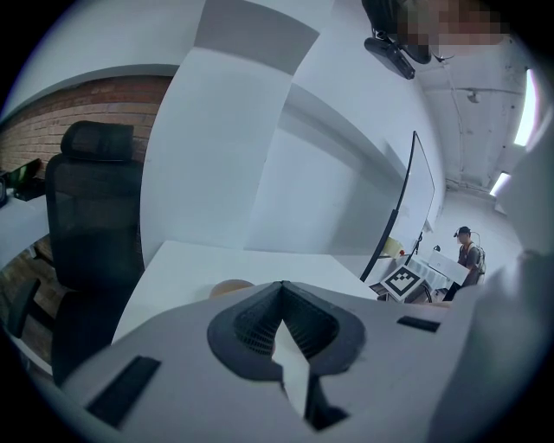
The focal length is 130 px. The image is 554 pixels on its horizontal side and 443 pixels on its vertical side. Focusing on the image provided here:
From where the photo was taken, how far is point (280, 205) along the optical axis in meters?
0.709

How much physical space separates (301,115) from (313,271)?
0.768m

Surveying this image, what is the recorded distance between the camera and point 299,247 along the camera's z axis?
2.810 feet

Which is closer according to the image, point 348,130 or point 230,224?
point 230,224

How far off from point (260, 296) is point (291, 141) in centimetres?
70.1

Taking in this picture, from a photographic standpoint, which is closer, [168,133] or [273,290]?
[273,290]

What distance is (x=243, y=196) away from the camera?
453 millimetres

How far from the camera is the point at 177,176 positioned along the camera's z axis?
357 millimetres

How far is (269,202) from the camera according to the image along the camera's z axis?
681 mm

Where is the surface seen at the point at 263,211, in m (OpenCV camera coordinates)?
(-0.075, -0.039, 0.686)

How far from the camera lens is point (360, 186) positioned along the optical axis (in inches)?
35.04

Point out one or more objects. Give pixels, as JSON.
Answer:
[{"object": "black office chair", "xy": [91, 234]}]

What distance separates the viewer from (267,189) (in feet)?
2.144

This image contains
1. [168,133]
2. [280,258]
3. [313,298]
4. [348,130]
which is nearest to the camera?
[313,298]

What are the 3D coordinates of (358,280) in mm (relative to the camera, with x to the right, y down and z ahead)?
(376, 288, 518)

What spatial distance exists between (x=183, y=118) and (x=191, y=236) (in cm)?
40.8

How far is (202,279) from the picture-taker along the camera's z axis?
0.303m

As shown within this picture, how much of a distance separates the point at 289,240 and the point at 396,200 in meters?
1.349
